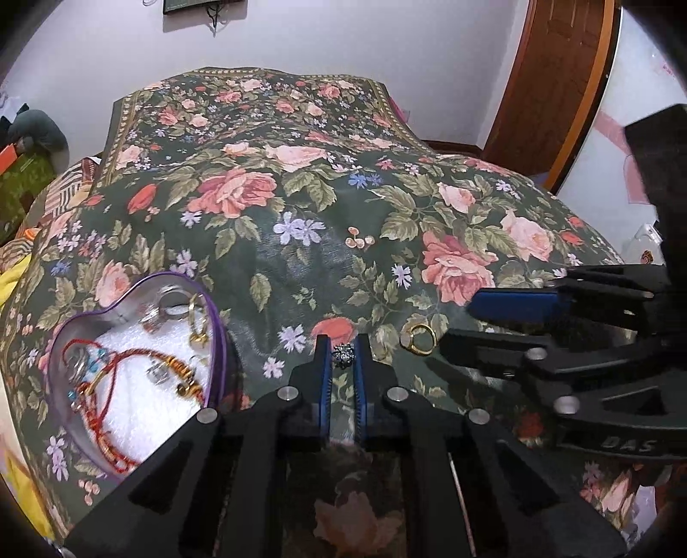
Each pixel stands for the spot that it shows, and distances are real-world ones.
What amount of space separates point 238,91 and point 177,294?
2.086 ft

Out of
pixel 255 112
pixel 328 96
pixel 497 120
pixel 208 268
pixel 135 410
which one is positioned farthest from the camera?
pixel 497 120

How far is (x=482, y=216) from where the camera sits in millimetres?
180

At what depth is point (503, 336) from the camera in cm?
9.3

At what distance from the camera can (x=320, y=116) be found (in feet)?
1.651

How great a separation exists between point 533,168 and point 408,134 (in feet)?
4.984

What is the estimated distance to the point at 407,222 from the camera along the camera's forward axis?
0.169m

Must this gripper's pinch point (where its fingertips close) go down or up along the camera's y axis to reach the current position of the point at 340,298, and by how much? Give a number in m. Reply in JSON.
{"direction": "up", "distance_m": 0.023}

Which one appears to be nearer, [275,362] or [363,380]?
[363,380]

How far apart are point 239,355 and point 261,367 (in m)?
0.013

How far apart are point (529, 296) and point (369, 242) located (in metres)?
0.097

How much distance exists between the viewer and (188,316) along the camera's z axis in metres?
0.103

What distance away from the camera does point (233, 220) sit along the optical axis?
0.142 m

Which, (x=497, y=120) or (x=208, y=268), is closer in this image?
(x=208, y=268)

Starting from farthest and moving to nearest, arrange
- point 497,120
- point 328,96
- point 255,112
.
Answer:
1. point 497,120
2. point 328,96
3. point 255,112

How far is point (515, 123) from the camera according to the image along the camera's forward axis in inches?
56.49

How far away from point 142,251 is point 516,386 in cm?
23.6

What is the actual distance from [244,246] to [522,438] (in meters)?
0.185

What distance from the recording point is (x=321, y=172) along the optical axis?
0.613 ft

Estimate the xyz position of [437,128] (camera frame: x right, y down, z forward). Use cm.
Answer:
(71.4, -113.2, 169.4)

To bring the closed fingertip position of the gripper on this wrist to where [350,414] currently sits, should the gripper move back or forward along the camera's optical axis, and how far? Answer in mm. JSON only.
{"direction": "back", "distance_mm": 23}

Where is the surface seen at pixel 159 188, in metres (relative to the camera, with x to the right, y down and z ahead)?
(-0.137, -0.066, 0.153)

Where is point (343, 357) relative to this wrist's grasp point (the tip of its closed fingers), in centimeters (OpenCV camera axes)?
(0.0, 0.5, -0.5)

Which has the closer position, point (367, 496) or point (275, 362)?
point (367, 496)

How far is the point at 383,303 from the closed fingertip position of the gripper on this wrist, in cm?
3.3

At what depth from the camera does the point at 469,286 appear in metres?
0.154

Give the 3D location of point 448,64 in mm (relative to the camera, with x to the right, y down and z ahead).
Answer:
(706, -1432, 1240)
